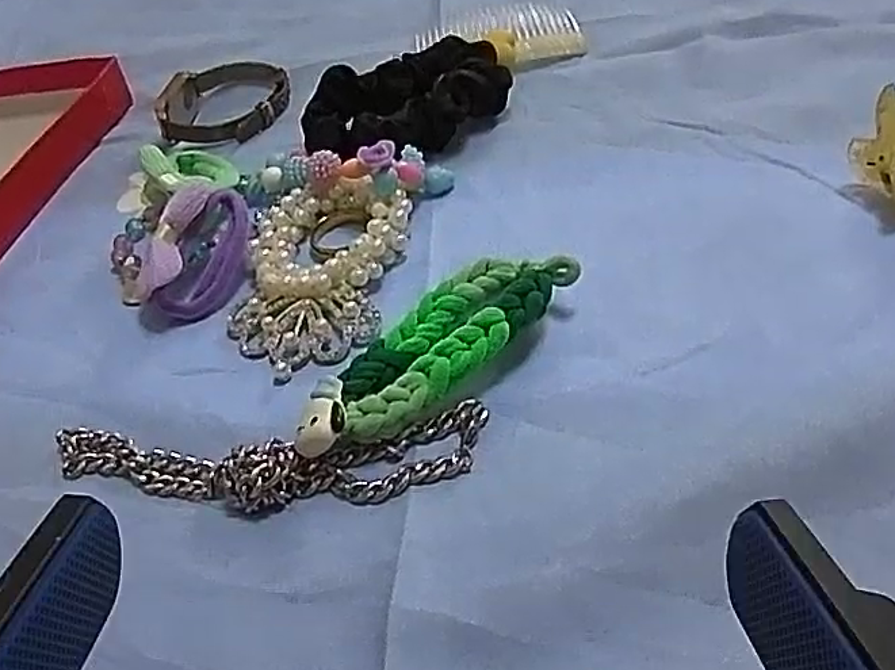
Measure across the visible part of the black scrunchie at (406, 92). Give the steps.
Actual span ~ 8.9 cm
Edge pixels: (301, 132), (513, 77)
Apparent span = sqrt((513 - 301)**2 + (132 - 77)**2) = 219 px
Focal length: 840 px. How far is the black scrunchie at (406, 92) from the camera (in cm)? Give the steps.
Depth = focal length * actual span / apparent span = 840 * 8.9 / 219 = 34.1 cm
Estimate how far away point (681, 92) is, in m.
0.325
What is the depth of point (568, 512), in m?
0.196
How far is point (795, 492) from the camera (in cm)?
18.2
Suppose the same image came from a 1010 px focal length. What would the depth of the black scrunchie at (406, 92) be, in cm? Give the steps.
Depth = focal length * actual span / apparent span = 1010 * 8.9 / 219 = 41.0 cm
